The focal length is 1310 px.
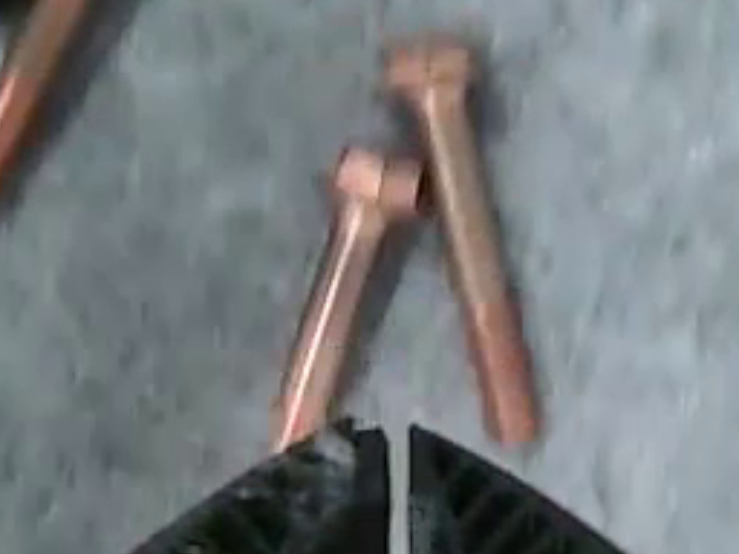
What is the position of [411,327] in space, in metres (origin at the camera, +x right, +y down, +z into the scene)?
(0.007, 0.009, 0.234)

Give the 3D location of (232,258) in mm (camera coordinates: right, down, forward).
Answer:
(-24, -3, 235)

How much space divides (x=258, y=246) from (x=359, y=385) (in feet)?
0.100

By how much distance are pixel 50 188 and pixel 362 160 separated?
0.058m

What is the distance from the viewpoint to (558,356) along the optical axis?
0.761 feet

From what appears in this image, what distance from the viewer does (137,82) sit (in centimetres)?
23.3

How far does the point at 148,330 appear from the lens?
0.778ft

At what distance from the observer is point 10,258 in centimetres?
23.8

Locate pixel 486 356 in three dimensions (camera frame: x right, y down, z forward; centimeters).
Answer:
(2.0, 1.4, 22.6)

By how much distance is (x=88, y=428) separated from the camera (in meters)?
0.240

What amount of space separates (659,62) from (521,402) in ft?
0.211

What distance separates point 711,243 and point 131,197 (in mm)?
103

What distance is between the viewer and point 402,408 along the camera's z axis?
0.235 m

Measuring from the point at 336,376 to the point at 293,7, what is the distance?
6.4 centimetres

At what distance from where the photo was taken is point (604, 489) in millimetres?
234

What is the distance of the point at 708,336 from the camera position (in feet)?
0.753

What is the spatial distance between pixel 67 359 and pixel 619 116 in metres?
0.107

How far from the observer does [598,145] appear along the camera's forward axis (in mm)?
228
